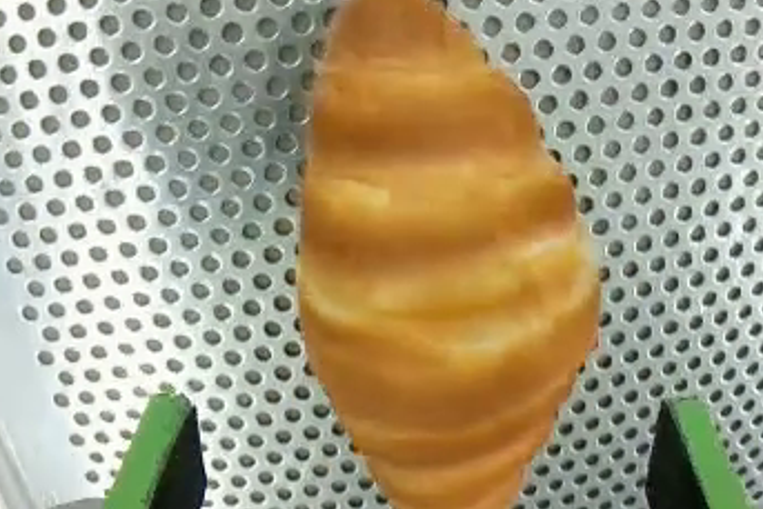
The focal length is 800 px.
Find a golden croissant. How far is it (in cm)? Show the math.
Position in the image: (448, 276)
Edge pixels: (299, 263), (592, 263)
Size in the image = 592 - 299 = 293 px
True size ≈ 6.4 cm
Depth = focal length · true size / size in the image = 800 · 6.4 / 293 = 17.5 cm
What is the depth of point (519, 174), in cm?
16.3
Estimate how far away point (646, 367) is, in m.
0.226
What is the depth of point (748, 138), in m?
0.205
